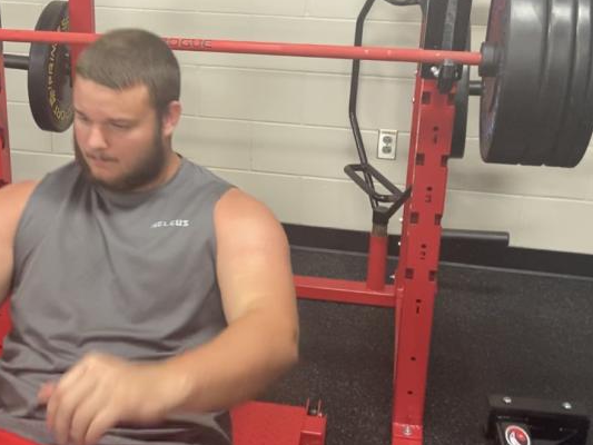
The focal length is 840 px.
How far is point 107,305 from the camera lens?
136cm

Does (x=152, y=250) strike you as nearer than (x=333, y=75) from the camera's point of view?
Yes

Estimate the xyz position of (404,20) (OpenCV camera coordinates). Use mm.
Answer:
(350, -660, 2772)

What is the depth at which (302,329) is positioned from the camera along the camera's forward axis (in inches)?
105

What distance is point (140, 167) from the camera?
1.37 m

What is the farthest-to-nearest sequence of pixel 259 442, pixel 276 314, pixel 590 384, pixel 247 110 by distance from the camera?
pixel 247 110 > pixel 590 384 > pixel 259 442 > pixel 276 314

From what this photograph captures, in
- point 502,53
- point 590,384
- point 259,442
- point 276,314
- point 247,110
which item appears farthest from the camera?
point 247,110

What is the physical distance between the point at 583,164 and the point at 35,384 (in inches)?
85.1

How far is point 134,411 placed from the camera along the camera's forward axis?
98cm

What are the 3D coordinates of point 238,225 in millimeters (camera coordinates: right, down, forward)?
(-96, 5, 1388)

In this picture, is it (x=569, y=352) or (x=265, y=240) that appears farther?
(x=569, y=352)

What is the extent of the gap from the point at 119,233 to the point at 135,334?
17 cm

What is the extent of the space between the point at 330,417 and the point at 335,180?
41.5 inches

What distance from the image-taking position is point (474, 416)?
229 centimetres

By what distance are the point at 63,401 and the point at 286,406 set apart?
130 centimetres

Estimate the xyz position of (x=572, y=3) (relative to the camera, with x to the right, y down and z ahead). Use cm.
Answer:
(48, -38, 150)

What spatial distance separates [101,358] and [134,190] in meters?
0.50

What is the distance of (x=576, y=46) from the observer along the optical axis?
59.0 inches

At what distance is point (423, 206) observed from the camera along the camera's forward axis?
189 cm

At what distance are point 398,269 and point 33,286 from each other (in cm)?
142

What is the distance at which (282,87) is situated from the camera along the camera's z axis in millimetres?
2943

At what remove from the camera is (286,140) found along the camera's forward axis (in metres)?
3.02

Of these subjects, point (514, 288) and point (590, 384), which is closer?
point (590, 384)
